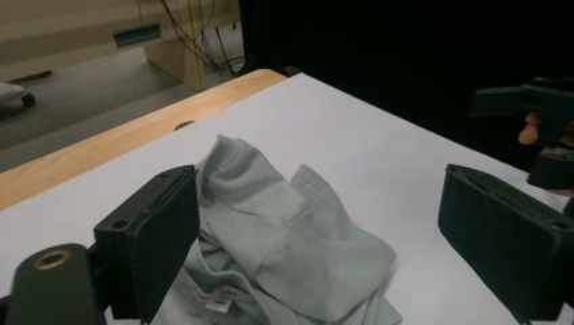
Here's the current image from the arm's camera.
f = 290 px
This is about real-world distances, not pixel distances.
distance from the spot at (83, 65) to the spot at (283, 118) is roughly 73 in
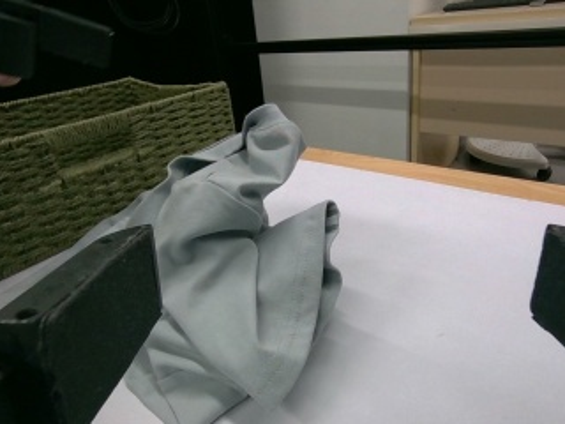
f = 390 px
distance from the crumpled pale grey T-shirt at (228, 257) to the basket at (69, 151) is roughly 10 in
